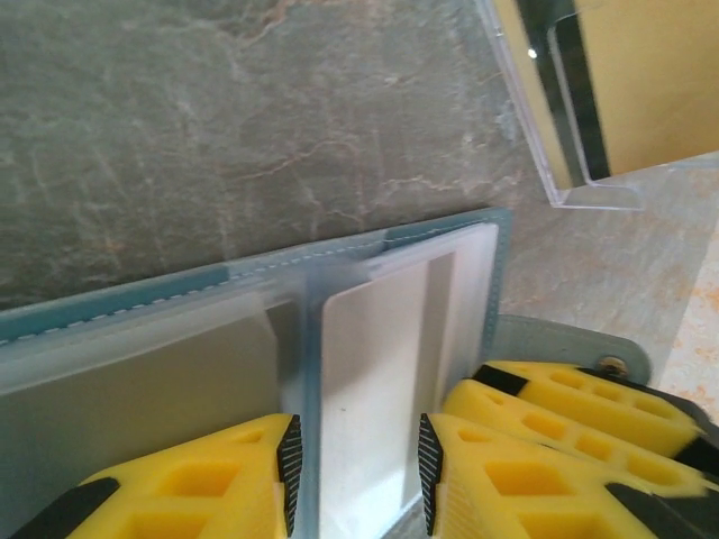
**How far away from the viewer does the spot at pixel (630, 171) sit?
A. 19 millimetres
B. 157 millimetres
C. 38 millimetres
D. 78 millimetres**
B

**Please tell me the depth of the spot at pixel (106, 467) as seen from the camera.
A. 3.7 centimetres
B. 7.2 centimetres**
B

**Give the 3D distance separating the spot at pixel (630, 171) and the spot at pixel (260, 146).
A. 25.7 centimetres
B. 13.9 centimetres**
B

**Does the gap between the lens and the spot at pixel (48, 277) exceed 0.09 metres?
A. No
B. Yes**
A

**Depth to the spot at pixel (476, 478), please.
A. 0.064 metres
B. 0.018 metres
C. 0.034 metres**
A

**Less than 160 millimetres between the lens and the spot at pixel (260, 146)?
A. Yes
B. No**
A

